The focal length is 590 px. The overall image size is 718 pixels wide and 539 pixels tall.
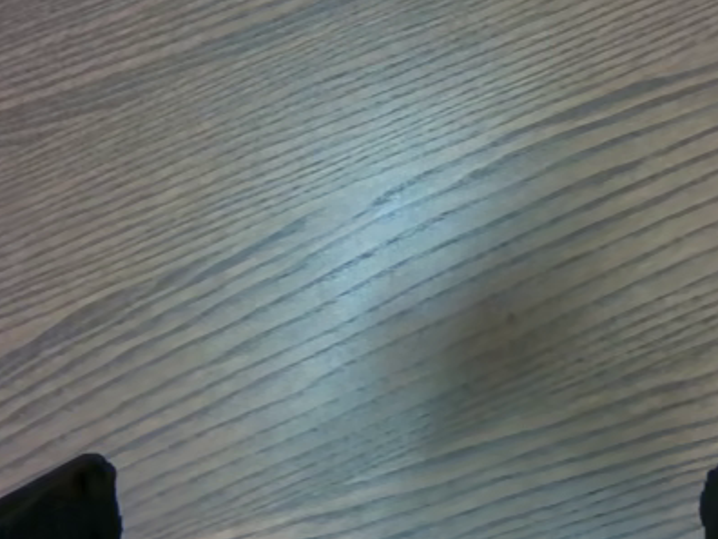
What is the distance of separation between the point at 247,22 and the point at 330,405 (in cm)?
17.6

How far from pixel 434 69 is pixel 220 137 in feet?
0.330

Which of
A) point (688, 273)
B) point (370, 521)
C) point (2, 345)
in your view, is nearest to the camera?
point (688, 273)

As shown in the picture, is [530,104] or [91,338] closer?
[530,104]

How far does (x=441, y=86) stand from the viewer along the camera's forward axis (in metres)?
0.257

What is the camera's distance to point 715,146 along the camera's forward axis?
23.9 centimetres

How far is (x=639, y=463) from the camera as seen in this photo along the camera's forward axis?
24.9 cm

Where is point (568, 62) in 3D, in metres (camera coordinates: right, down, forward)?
(0.091, -0.090, 0.248)

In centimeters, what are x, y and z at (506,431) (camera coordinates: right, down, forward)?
(6.6, 7.2, 25.7)

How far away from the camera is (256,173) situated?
0.892ft

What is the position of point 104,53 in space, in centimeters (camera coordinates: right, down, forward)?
(-11.5, -9.8, 28.2)

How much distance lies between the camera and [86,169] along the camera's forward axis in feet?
0.934

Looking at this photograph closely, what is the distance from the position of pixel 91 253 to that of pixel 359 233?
0.411 ft

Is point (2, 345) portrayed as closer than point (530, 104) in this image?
No

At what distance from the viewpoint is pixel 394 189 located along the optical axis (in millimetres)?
262

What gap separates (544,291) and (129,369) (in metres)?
0.194

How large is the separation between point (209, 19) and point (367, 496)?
227mm

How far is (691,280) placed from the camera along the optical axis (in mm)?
242

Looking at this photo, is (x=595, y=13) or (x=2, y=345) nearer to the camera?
(x=595, y=13)

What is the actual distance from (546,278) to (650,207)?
0.054 meters

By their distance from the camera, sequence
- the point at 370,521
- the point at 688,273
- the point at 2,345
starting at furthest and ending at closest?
the point at 2,345 → the point at 370,521 → the point at 688,273

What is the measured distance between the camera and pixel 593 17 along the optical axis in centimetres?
24.6

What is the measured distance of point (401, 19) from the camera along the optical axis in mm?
259
